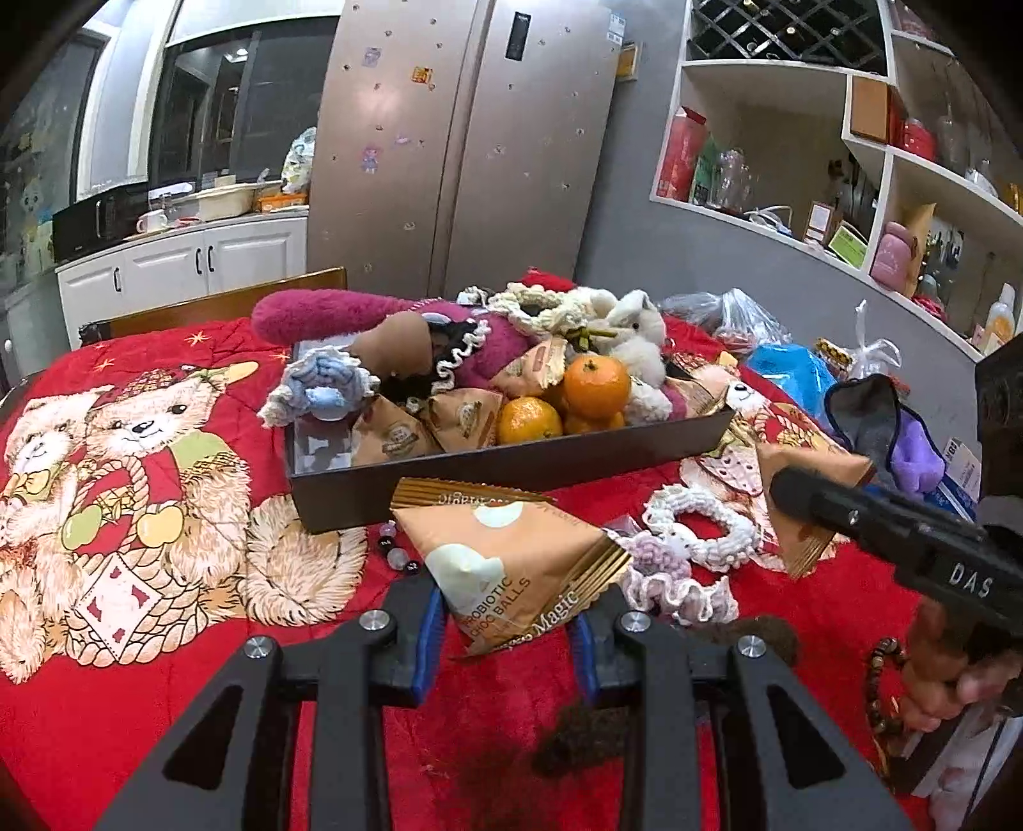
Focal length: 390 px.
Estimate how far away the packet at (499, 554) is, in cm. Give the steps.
Actual size ≈ 3.7 cm
Edge pixels: (439, 587), (572, 516)
Size in pixels = √((572 - 439)² + (587 - 516)²) = 151 px
Depth = focal length · actual size / size in pixels = 390 · 3.7 / 151 = 9.6 cm
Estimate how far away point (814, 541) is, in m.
0.12
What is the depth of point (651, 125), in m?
0.86
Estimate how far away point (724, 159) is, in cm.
74.4
